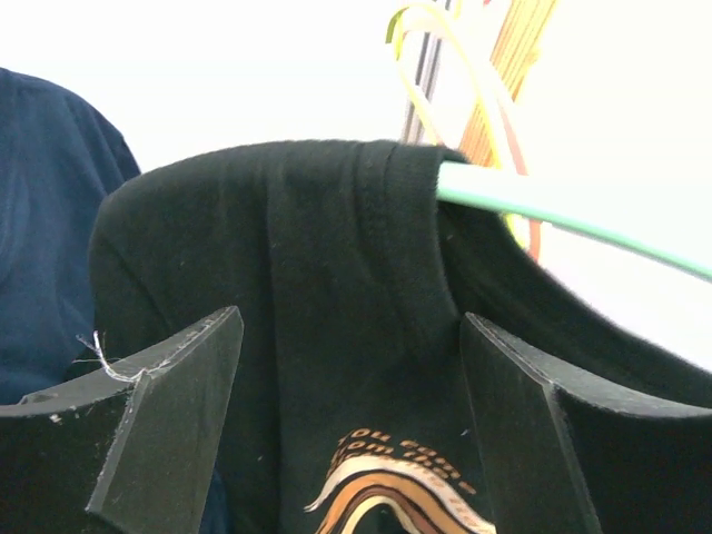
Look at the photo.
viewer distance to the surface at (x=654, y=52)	19.0 inches
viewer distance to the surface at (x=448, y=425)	6.2 inches
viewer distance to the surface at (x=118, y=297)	6.6 inches
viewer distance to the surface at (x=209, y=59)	18.8 inches
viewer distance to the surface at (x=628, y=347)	5.0 inches
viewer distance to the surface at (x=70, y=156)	12.5 inches
